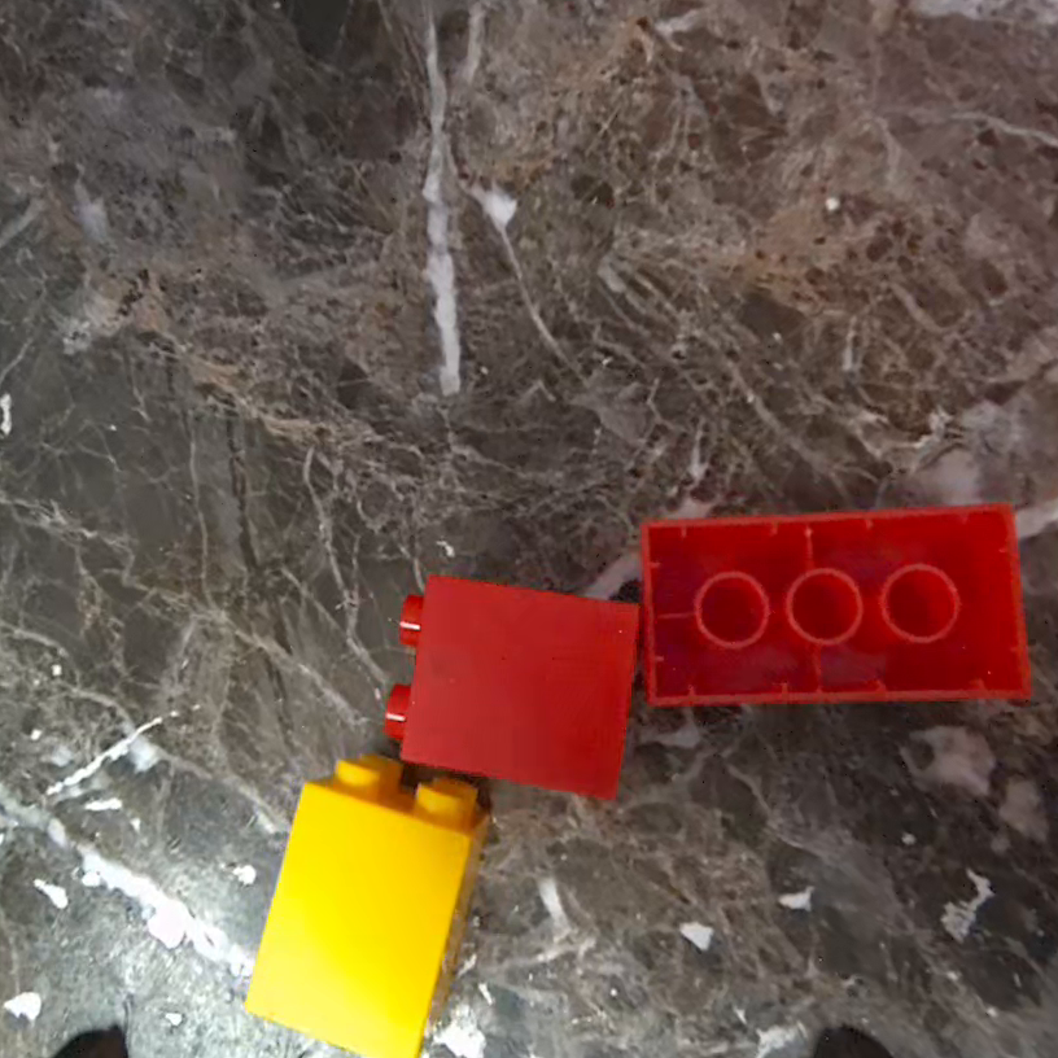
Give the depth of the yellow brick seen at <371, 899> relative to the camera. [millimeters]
~152 mm.
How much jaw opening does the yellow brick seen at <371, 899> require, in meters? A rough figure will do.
~0.03 m.
